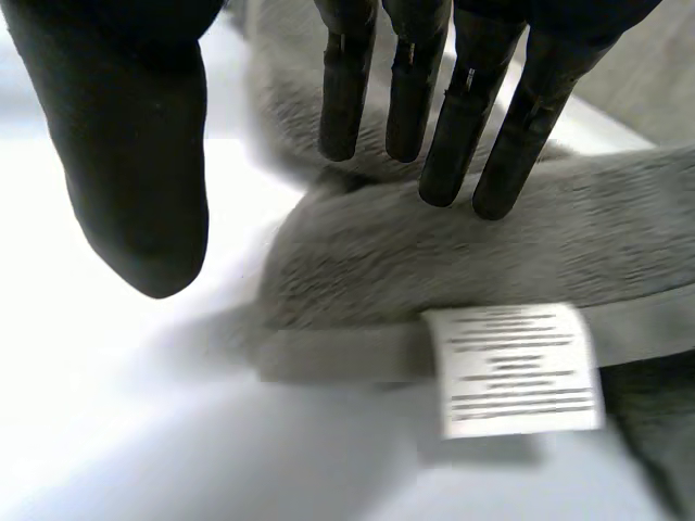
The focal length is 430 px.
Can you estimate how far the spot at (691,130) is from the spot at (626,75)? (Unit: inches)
approximately 4.7 in
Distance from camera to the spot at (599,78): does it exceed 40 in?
no
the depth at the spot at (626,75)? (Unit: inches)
approximately 24.6 in
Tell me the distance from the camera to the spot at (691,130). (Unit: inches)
approximately 22.9 in
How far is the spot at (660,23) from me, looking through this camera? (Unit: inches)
approximately 23.0 in
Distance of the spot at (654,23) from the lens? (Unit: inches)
approximately 23.2 in
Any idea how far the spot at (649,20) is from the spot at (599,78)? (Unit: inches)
approximately 3.5 in
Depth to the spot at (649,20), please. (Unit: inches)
approximately 23.3 in
